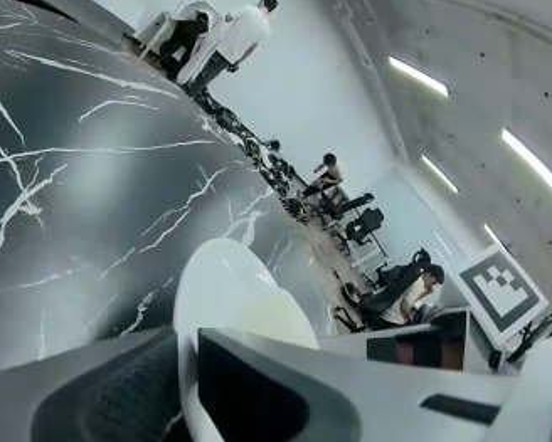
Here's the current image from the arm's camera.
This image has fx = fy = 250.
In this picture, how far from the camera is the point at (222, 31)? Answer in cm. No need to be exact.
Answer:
Around 208 cm.
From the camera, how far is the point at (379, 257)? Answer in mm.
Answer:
Around 6347 mm.
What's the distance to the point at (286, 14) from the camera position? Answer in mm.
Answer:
Around 3647 mm.
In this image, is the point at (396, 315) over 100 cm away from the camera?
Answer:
Yes.
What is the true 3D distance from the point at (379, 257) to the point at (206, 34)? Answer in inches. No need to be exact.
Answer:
Around 234 in.
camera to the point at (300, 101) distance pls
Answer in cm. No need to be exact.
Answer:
Around 506 cm.
